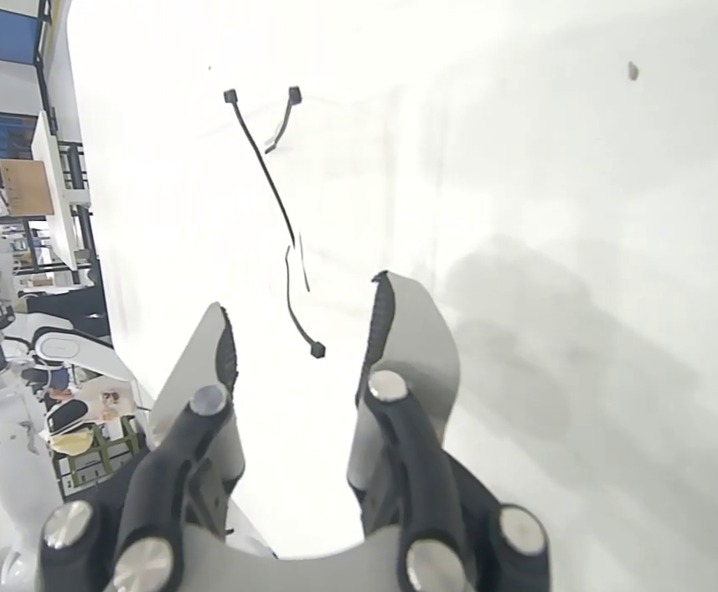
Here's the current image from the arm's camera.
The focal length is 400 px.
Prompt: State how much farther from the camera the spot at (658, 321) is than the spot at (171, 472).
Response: 4.3 cm more distance.

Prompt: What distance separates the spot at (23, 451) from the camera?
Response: Depth: 48.6 cm.

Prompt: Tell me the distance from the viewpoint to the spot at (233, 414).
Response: About 8.1 cm.

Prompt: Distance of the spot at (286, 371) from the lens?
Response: Roughly 23.6 cm.

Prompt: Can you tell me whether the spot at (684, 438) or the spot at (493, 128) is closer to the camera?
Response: That's the spot at (684, 438).

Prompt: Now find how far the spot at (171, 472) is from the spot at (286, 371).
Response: Looks like 17.1 cm.

